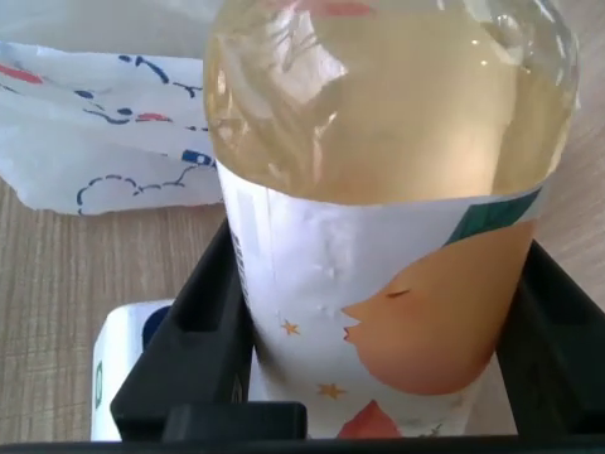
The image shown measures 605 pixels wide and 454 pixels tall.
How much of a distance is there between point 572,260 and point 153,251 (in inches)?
13.64

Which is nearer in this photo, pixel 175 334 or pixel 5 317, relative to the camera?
pixel 175 334

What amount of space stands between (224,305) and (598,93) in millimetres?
365

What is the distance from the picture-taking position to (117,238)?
244 millimetres

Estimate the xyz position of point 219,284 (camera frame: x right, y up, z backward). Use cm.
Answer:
(-1.8, -1.2, -9.0)

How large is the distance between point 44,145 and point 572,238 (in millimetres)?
397

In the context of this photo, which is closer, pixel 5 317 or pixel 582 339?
pixel 582 339

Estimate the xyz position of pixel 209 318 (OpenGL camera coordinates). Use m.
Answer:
(-0.018, -0.018, -0.084)

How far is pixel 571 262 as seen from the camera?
355 millimetres

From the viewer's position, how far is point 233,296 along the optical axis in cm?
8.7

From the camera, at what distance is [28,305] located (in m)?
0.206

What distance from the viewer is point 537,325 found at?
0.246 ft

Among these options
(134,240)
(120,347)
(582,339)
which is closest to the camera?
(582,339)

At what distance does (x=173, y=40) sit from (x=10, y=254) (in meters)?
0.159

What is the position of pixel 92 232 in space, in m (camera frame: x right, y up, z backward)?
(-0.117, -0.003, -0.239)

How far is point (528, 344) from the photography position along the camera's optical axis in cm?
7.8

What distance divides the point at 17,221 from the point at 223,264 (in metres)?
0.185

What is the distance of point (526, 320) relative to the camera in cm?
7.9

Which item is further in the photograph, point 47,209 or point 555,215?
point 555,215

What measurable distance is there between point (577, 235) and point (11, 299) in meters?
0.410

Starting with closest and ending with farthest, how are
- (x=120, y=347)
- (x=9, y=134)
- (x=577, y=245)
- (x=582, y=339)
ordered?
1. (x=582, y=339)
2. (x=120, y=347)
3. (x=9, y=134)
4. (x=577, y=245)

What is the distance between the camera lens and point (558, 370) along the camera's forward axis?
0.222 ft

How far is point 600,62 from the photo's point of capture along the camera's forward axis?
1.011 feet
